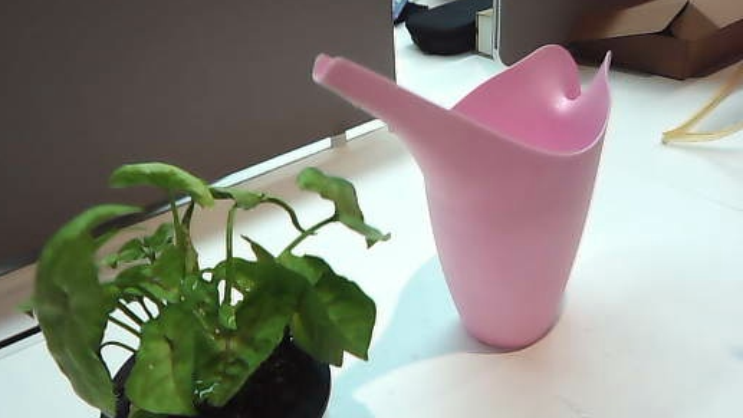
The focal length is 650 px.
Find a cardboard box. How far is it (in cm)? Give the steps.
Pixel: (680, 35)
Edge pixels: (653, 0), (675, 78)
Span in pixels = √((675 − 653)² + (78 − 0)²) = 81 px
Real span ≈ 12.4 cm
Distance from the camera = focal length × real span ÷ span in pixels = 650 × 12.4 ÷ 81 = 99.5 cm
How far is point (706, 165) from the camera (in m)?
0.759
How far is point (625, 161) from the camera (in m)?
0.791
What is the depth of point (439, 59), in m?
1.201
